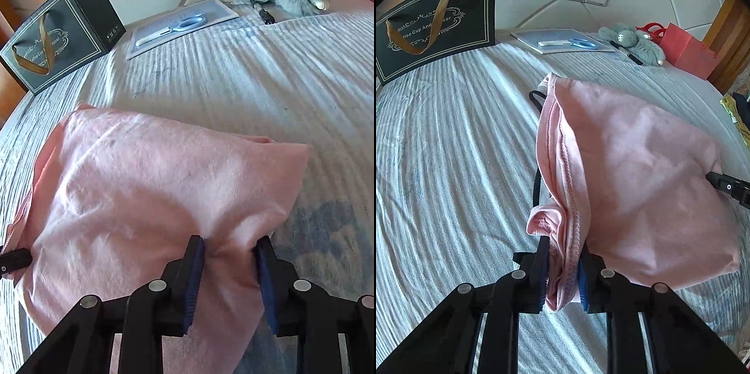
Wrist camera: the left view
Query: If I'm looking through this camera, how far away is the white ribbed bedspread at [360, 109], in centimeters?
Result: 13.3 cm
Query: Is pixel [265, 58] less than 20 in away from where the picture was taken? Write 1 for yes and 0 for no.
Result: 1
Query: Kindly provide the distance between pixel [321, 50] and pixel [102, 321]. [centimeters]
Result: 28.0 cm
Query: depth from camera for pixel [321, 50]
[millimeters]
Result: 180 mm
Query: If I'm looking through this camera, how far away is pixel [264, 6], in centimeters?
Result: 26.7 cm
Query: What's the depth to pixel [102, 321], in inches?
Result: 2.7 in
